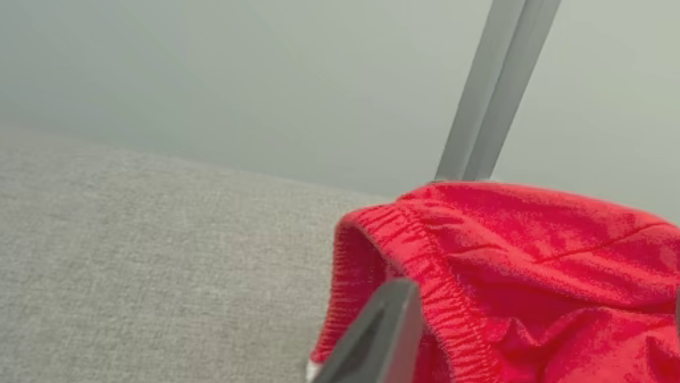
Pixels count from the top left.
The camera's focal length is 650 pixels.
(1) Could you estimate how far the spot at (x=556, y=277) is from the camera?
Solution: 7.8 inches or so.
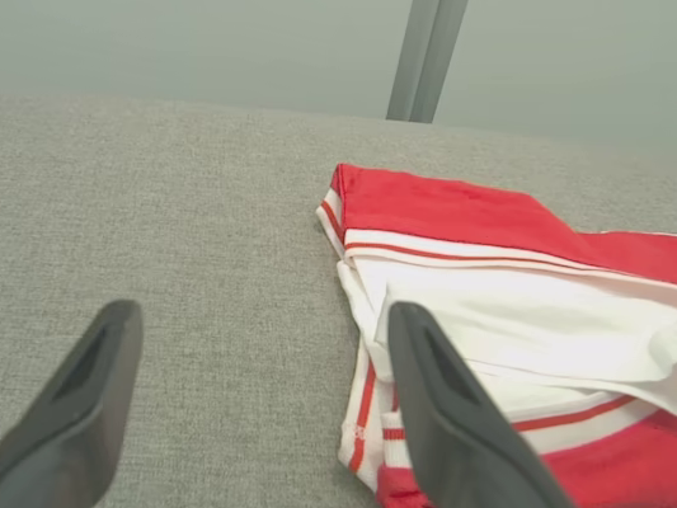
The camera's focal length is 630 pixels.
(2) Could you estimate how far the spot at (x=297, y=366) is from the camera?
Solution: 9.8 inches or so.
